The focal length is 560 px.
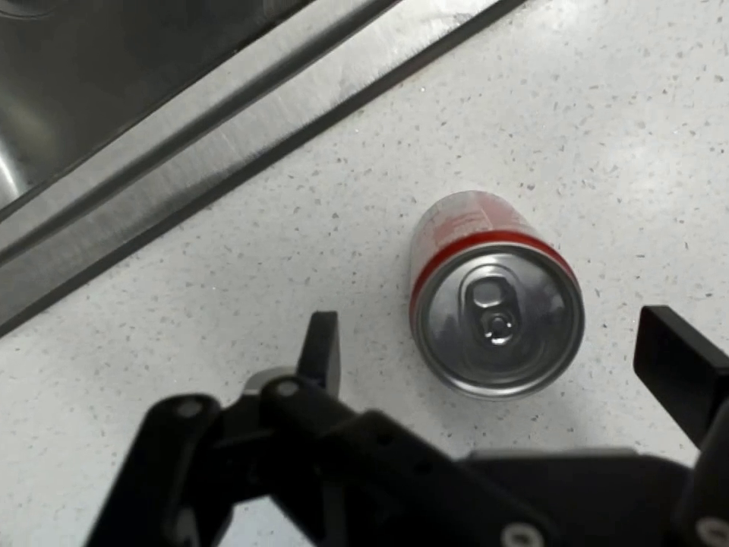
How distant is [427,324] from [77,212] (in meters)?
0.209

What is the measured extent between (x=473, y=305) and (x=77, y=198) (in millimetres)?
221

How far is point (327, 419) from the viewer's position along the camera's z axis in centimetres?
10.3

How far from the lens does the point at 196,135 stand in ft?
0.918

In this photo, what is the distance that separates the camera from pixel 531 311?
0.183 metres

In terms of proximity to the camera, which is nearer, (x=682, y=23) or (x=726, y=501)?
(x=726, y=501)

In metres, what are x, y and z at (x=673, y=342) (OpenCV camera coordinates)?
(0.078, 0.017, 0.138)

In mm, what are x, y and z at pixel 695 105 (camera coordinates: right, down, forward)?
(160, -81, 265)

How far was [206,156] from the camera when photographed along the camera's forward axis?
280 millimetres

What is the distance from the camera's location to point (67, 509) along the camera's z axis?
337 mm

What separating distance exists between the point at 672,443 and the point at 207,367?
25.7cm

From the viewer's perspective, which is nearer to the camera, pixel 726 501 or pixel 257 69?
pixel 726 501

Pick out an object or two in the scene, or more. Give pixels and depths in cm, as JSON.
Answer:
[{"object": "silvery lid", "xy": [500, 327], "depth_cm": 18.4}]

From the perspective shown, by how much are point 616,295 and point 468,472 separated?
23.7 cm

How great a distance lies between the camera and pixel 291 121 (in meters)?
0.274

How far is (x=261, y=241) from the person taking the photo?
292 mm

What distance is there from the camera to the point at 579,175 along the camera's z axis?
10.90 inches

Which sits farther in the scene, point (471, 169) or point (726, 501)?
point (471, 169)
